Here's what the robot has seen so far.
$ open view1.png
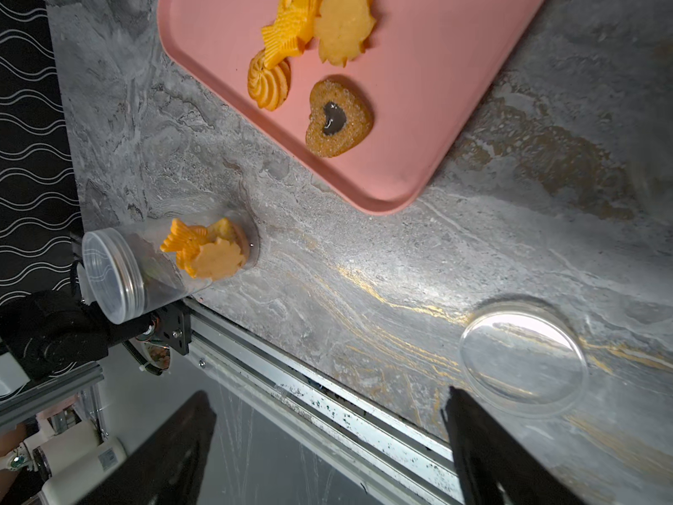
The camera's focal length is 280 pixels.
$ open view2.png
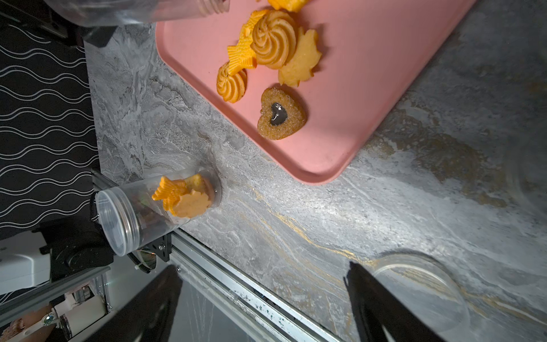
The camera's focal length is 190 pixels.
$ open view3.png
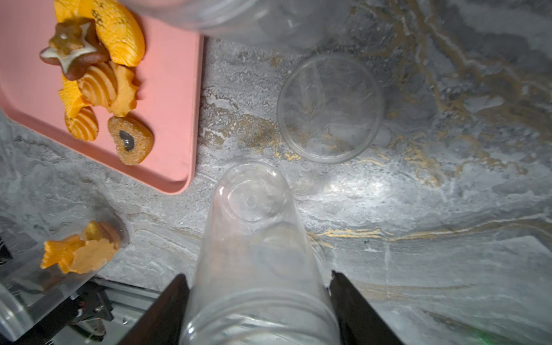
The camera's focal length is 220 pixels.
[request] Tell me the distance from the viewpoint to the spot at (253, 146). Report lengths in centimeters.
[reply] About 17.7 cm.
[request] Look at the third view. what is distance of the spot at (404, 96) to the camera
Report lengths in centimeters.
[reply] About 13.4 cm.
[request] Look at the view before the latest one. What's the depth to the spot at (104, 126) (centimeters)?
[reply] About 46.5 cm.
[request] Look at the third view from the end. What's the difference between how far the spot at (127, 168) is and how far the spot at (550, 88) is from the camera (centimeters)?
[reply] About 24.7 cm.
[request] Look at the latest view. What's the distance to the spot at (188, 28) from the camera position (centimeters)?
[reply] About 15.6 cm.
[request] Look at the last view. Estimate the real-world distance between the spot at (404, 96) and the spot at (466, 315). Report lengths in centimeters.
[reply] About 16.0 cm.
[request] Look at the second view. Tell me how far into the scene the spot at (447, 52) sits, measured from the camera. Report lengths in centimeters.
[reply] About 12.5 cm.
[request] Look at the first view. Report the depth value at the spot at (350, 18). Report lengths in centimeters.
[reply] About 17.0 cm.
